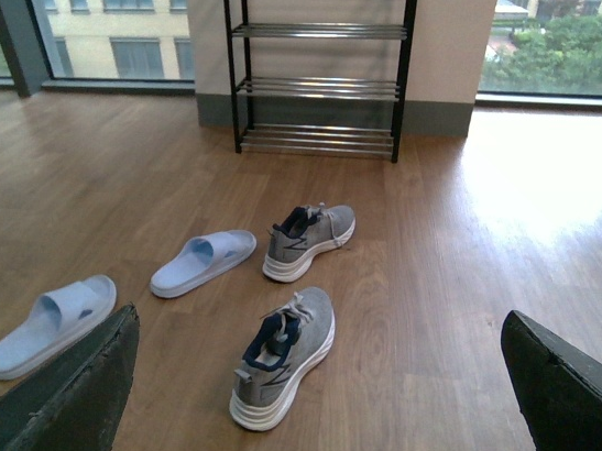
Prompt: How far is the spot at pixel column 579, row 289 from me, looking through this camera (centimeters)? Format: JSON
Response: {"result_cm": 85.7}

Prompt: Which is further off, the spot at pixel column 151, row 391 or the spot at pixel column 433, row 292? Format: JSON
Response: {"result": "spot at pixel column 433, row 292"}

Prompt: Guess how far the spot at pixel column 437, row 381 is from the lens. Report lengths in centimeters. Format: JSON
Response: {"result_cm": 68.4}

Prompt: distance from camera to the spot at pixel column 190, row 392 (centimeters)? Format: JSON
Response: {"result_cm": 66.5}

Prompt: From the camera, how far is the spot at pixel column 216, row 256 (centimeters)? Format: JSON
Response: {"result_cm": 88.0}

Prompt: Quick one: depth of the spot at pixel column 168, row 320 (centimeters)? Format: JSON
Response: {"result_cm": 78.5}

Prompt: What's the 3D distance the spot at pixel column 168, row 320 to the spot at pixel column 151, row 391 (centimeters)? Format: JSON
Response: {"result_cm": 14.6}

